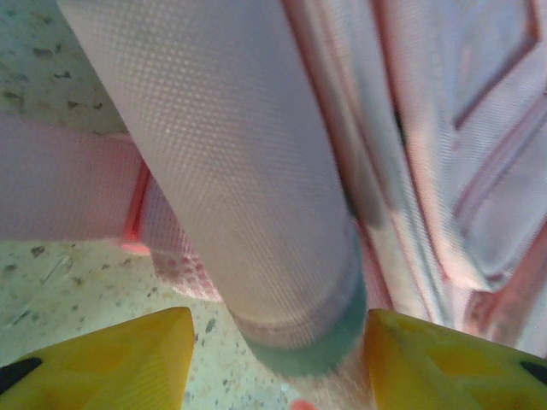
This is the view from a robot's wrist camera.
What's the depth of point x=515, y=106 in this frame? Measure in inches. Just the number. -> 4.9
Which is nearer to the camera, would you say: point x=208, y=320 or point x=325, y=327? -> point x=325, y=327
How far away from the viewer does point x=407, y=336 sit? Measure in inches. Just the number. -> 2.8
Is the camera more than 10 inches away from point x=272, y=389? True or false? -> false
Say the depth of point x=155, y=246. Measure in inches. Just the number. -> 3.4
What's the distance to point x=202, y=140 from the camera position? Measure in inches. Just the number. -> 2.2
